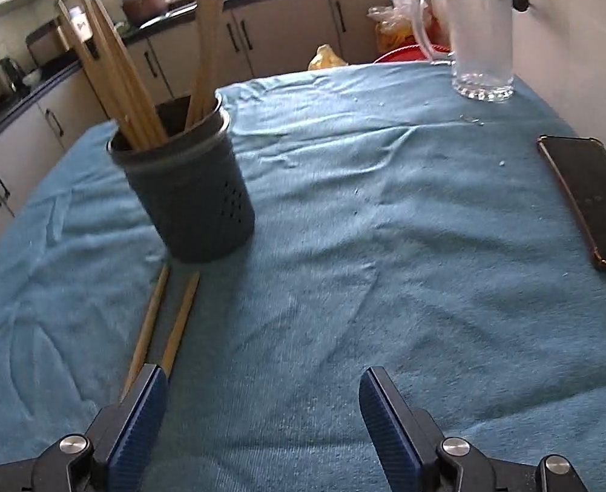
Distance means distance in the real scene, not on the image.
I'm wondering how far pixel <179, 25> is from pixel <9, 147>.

79.1 centimeters.

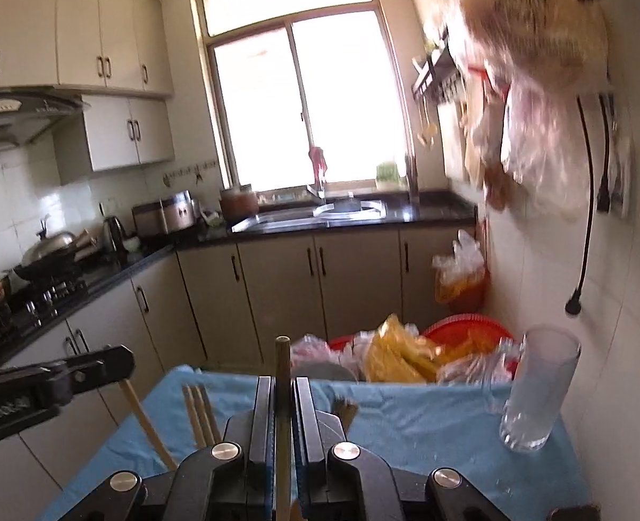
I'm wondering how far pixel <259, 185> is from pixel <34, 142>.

141.6 centimeters.

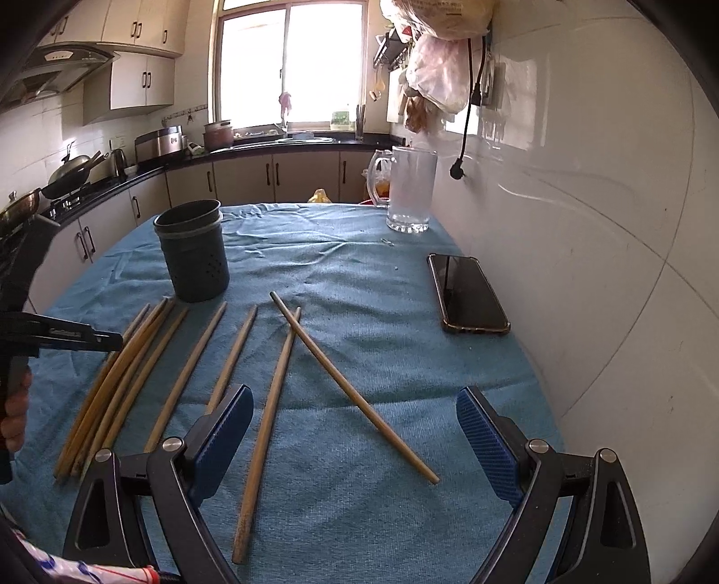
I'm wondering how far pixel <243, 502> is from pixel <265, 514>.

1.5 centimeters.

